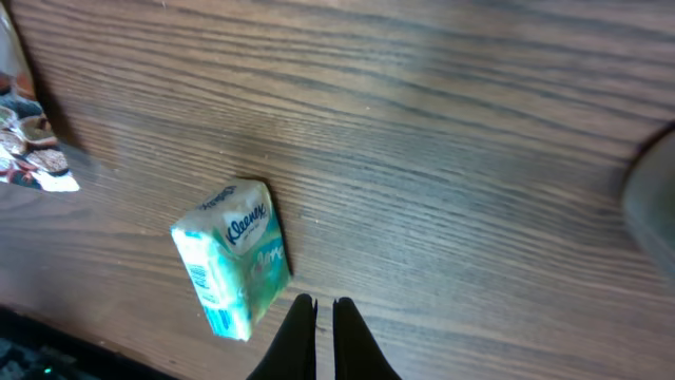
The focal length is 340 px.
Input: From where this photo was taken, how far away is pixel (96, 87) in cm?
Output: 19.7
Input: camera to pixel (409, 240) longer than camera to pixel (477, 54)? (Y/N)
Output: Y.
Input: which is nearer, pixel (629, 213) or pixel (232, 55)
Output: pixel (629, 213)
